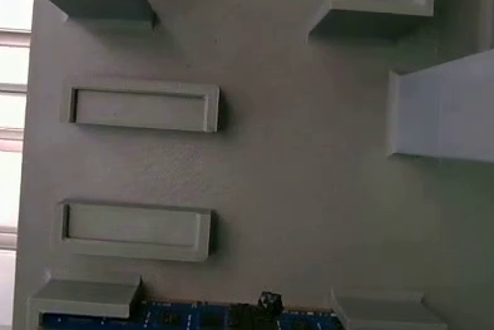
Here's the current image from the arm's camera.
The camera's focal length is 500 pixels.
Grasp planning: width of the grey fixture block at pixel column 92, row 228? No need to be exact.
2 cm

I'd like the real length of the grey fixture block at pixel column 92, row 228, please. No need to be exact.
6 cm

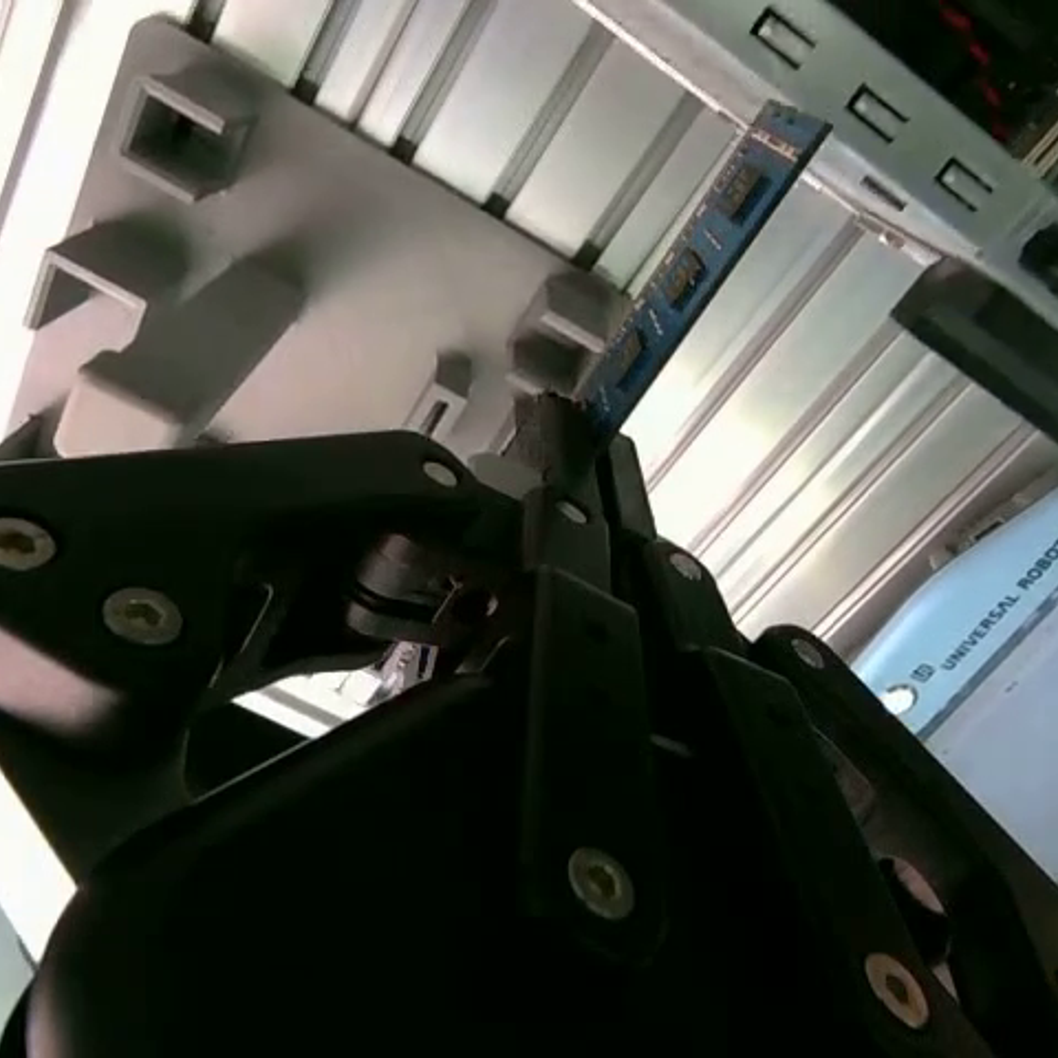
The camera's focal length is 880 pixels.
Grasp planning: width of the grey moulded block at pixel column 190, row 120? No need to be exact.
4 cm

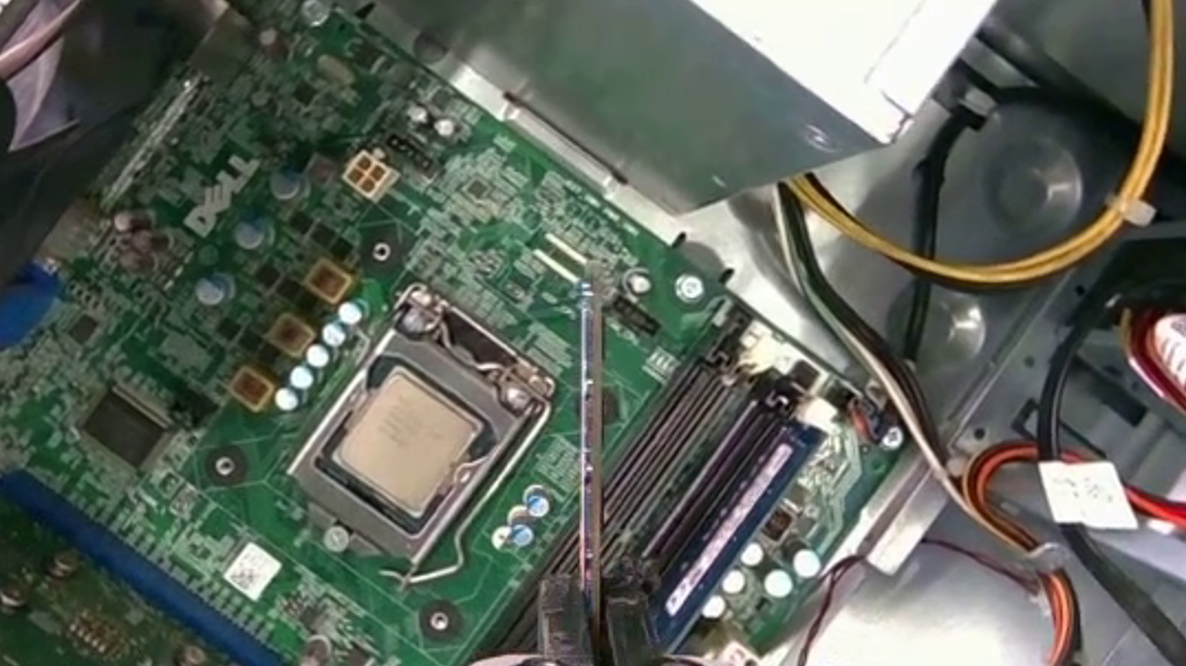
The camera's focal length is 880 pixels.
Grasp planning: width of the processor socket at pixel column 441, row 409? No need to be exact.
5 cm

